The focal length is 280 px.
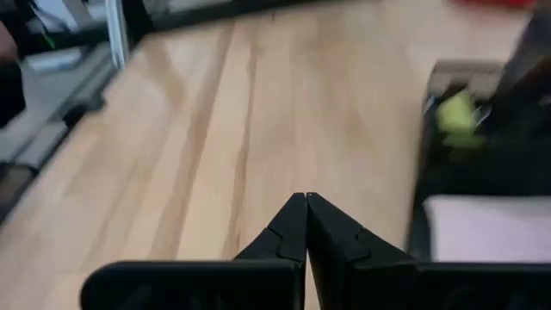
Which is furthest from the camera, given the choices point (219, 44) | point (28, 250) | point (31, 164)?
point (219, 44)

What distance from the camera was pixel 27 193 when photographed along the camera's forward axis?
27.7 cm

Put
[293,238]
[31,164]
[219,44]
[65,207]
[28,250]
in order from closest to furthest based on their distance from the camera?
1. [293,238]
2. [28,250]
3. [65,207]
4. [31,164]
5. [219,44]

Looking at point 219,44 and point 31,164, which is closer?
point 31,164

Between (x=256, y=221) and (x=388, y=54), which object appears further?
(x=388, y=54)

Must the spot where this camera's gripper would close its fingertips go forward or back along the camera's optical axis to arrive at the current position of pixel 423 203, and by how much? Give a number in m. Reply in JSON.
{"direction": "forward", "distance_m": 0.087}

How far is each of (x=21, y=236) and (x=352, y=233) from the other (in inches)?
11.89

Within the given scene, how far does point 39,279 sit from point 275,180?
0.197 metres

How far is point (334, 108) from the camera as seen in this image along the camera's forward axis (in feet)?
0.944

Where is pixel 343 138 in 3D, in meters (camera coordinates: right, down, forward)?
(0.062, -0.016, 0.258)

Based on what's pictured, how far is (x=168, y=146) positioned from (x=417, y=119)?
0.809ft

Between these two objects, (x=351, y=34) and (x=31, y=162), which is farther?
(x=351, y=34)

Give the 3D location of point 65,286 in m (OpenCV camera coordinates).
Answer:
(-0.156, 0.096, 0.204)

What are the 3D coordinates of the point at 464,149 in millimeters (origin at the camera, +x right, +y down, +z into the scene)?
(132, -4, 196)

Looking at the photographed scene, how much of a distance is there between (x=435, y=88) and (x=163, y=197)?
261 millimetres

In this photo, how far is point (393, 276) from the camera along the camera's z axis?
38 millimetres

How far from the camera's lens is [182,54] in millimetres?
434

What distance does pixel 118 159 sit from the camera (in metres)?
0.289

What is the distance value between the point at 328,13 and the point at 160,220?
392 millimetres

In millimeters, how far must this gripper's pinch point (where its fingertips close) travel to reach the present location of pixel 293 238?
41

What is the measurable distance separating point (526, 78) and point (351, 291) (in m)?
0.241

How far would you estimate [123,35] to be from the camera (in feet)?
1.512

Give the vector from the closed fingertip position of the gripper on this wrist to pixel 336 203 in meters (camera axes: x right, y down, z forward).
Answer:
(0.035, 0.018, 0.105)

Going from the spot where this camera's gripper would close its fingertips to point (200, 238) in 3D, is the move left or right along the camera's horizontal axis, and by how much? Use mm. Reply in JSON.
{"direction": "left", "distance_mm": 69}

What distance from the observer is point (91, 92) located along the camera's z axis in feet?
1.306

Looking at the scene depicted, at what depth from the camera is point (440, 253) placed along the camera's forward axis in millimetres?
167

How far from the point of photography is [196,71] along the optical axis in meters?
0.389
